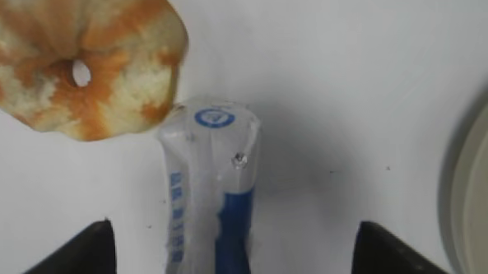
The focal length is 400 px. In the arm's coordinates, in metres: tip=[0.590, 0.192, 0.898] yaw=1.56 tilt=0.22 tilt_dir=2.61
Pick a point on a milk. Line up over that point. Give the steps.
Milk: at (212, 223)
Spot straight below the gripper: (229, 237)
Gap right in the picture ≈ -0.005 m
Gap up in the picture ≈ 0.005 m
Picture right, in the arm's axes = (cos(yaw), sin(yaw)) = (cos(1.56), sin(1.56)) = (0.011, 1.000)
Picture up, in the arm's axes = (-sin(yaw), cos(yaw)) = (-1.000, 0.011)
Move = gap right · picture right + gap up · picture up = -0.005 · (0.011, 1.000) + 0.005 · (-1.000, 0.011) = (-0.005, -0.005) m
Goal = tip + move = (0.590, 0.192) + (-0.005, -0.005) = (0.585, 0.187) m
Length of the move = √((-0.005)² + (-0.005)²) = 0.007 m
Lined up to begin with (within 0.02 m)? 0.007 < 0.02, so yes
